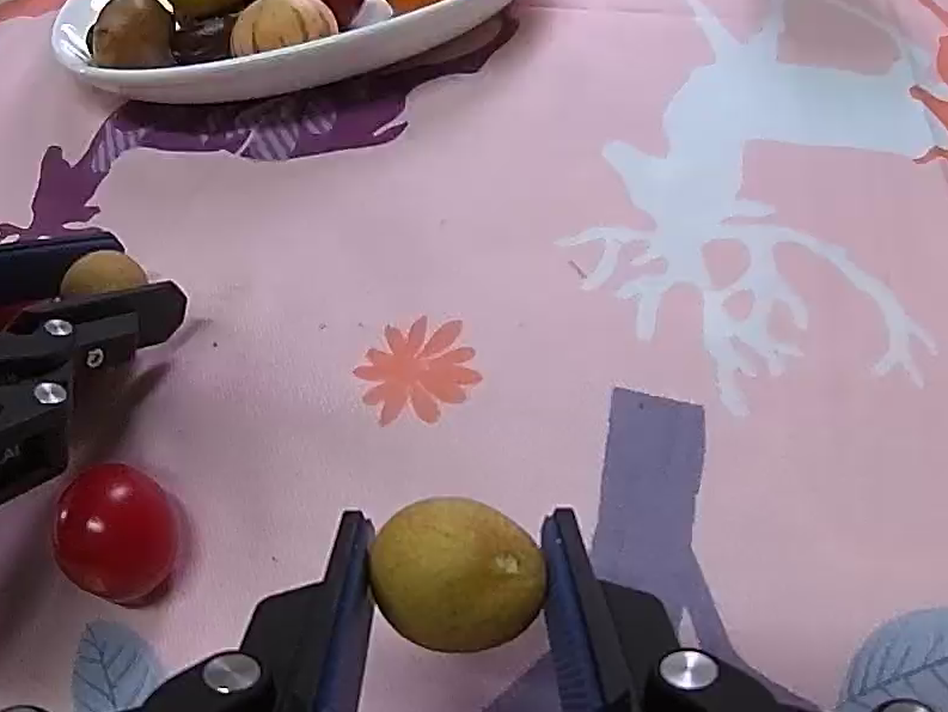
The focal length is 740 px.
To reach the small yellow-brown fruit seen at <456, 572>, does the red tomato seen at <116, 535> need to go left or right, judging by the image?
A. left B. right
B.
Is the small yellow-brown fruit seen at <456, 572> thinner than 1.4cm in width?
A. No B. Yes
A.
